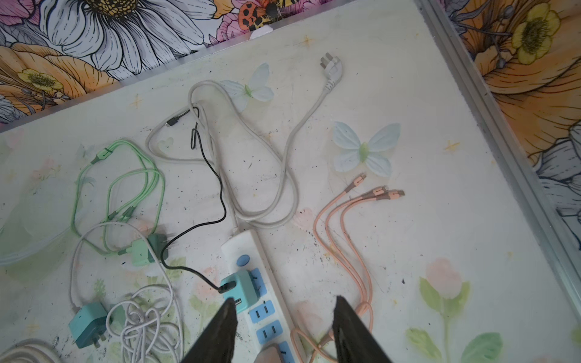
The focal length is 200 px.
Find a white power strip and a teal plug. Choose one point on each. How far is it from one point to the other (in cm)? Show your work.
White power strip: pixel (267, 316), depth ~ 26.7 cm
Teal plug: pixel (245, 295), depth ~ 23.7 cm
Offset across the image ~ 4.6 cm
Depth offset = 26.7 - 23.7 = 3.0 cm
Distance = sqrt(offset across the image**2 + depth offset**2) = sqrt(4.6**2 + 3.0**2) = 5.5 cm
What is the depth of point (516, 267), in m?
0.255
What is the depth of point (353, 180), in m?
0.316
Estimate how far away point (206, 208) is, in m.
0.350
